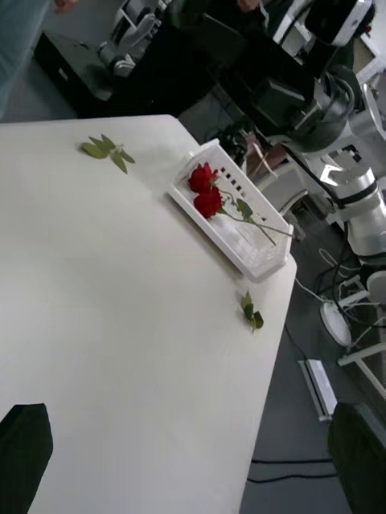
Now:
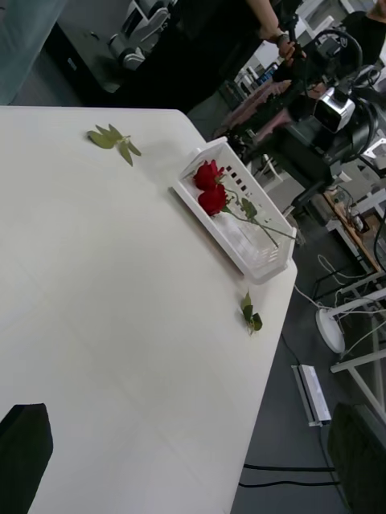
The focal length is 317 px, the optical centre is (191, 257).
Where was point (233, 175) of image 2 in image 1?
[227, 176]
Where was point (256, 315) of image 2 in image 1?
[257, 313]
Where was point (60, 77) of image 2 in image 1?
[52, 88]
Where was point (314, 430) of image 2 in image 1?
[325, 424]
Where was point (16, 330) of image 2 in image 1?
[21, 342]
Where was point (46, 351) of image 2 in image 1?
[51, 360]
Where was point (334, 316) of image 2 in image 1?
[339, 309]
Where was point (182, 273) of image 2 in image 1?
[181, 276]
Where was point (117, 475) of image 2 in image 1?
[126, 477]
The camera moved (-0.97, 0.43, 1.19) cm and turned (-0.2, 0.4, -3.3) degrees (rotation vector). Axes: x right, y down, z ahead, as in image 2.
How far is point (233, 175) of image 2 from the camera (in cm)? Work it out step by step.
Match in image 1: (227, 176)
Lens distortion: small
Without the rotation = (227, 176) rotated by (0.2, -0.4, 3.3) degrees = (229, 177)
Shift in x = 229 - 233 = -4 px, too small to triangulate
Estimated depth ~ 97.0 cm
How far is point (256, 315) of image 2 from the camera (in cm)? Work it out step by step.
Match in image 1: (257, 313)
Lens distortion: small
Without the rotation = (257, 313) rotated by (0.2, -0.4, 3.3) degrees = (251, 315)
Shift in x = 251 - 256 = -5 px, too small to triangulate
Estimated depth ~ 75.1 cm
